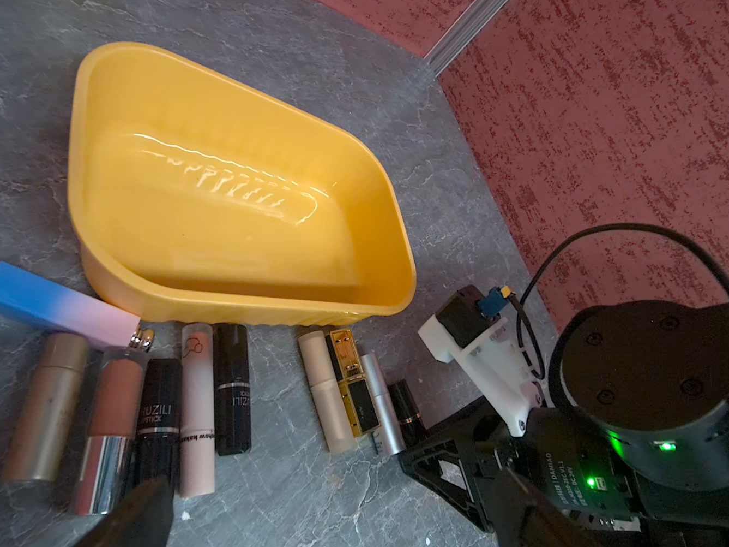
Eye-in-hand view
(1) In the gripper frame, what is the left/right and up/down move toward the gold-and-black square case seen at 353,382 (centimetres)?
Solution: Move the gripper 1.6 centimetres right and 10.1 centimetres down.
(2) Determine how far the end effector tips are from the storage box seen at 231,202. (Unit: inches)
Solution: 10.0 inches in a straight line.
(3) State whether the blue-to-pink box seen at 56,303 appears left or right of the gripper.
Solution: The blue-to-pink box seen at 56,303? left.
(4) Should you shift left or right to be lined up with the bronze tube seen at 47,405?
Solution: Left!
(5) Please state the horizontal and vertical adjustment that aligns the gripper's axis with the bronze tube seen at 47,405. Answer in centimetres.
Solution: Aligning the claw with the bronze tube seen at 47,405 in the gripper's own frame takes 13.4 centimetres left and 3.7 centimetres down.
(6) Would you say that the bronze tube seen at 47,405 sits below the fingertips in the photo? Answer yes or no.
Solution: No.
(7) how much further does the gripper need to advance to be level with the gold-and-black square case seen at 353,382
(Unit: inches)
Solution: I'd say 6.3 inches.
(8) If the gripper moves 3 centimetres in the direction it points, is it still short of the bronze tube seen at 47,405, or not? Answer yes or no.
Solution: Yes.
